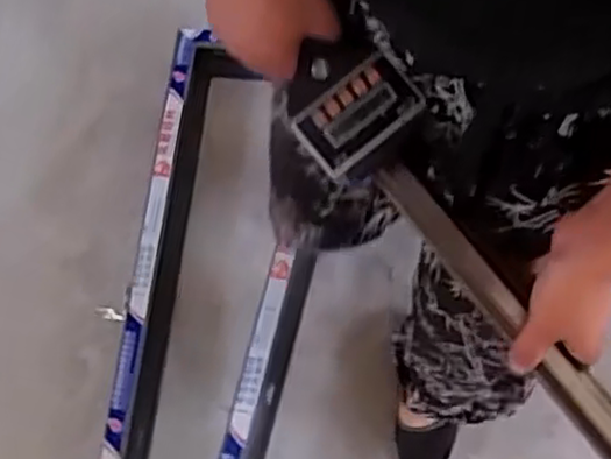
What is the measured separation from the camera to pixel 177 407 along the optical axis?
1.399 m

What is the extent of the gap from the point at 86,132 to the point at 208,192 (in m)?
0.269

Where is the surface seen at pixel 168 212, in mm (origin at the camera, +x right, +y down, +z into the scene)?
(-228, -28, 1452)

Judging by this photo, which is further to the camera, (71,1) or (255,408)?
(71,1)

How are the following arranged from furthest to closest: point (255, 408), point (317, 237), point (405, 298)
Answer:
point (405, 298)
point (255, 408)
point (317, 237)

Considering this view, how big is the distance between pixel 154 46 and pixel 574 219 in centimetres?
119.6

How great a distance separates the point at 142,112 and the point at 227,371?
1.653 ft

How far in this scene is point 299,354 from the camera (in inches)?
56.21

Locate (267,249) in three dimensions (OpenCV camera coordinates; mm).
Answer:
(-65, 34, 1470)

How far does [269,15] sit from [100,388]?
38.51 inches

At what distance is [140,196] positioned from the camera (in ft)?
5.043

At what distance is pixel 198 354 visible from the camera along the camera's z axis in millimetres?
1428

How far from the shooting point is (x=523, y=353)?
2.035 feet

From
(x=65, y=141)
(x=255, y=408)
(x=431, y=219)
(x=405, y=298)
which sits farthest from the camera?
(x=65, y=141)

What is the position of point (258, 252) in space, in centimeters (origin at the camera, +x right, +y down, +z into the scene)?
(-7.9, 3.8, 147.4)

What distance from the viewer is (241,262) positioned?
1.474 metres

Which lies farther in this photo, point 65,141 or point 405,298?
point 65,141

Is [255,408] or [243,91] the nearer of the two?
[255,408]

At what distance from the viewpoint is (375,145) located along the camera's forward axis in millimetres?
608

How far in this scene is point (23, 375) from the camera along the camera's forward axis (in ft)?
4.841

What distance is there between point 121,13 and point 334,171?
1151 mm

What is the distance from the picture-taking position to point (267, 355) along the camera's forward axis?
1.294 metres

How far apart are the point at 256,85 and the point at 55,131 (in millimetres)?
385
